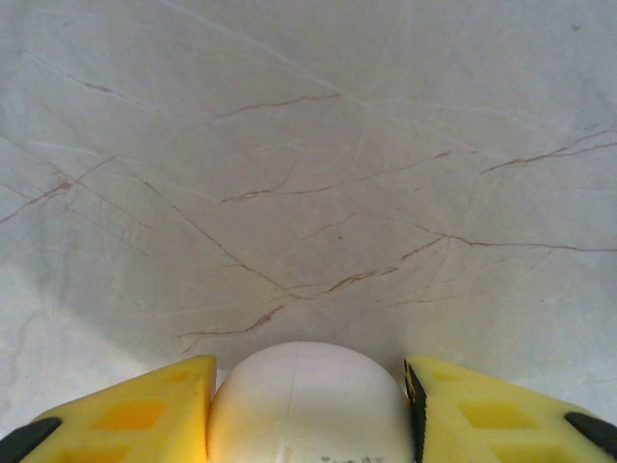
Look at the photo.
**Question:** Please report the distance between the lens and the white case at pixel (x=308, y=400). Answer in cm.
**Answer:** Somewhere near 7.8 cm.

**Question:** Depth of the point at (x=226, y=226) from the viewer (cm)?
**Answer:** Around 8.3 cm.

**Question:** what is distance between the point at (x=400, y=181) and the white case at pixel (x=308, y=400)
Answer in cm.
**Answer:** Roughly 4.9 cm in a straight line.

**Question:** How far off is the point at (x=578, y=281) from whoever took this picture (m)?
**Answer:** The camera is 0.081 m from the point at (x=578, y=281).

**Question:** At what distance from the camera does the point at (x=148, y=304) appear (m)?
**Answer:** Its depth is about 0.093 m.

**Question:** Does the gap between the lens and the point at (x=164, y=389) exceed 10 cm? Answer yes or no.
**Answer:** No.

